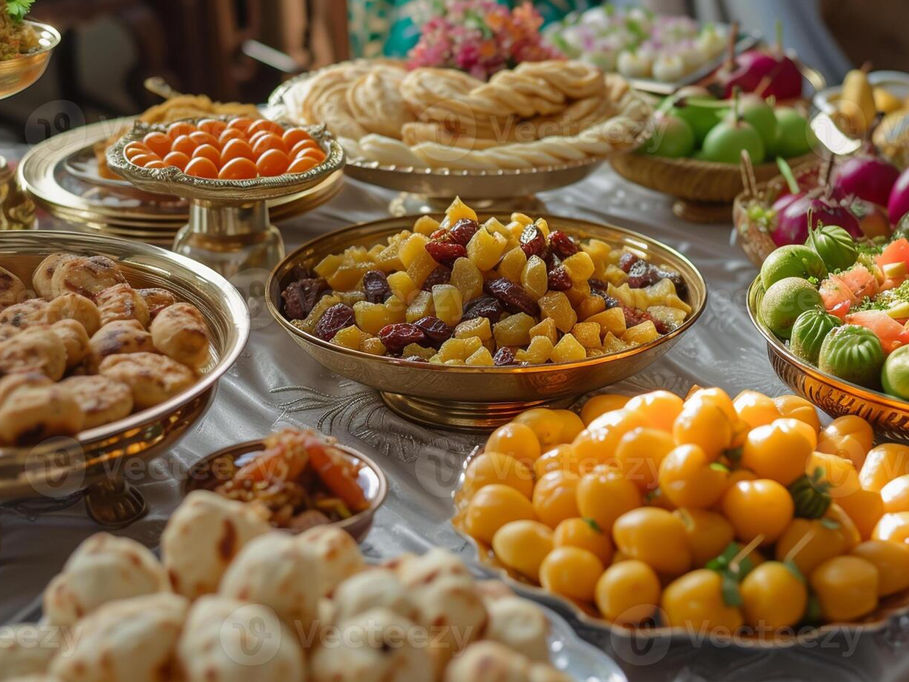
1. If you stretched a string from the golden serving bowl seen at [697, 635] straight to the small dark bowl seen at [250, 447], how long would it be?
~32.9 centimetres
2. Find the depth of the brass pedestal bowl seen at [479, 384].
~106.7 centimetres
3. I'd like to know the distance between the brass pedestal bowl seen at [479, 384] and the baked pastry ball seen at [101, 578].
~35.8 centimetres
4. How big is the small dark bowl seen at [250, 447] along its longest side?
~12.7 centimetres
5. What's the physical length of the golden serving bowl seen at [697, 635]?
~27.4 centimetres
6. Depth-wise, the baked pastry ball seen at [101, 578] or the brass bowl with dried fruit seen at [486, 311]: which comes first?
the baked pastry ball
7. longest dimension the brass bowl with dried fruit seen at [486, 311]
~33.8 centimetres
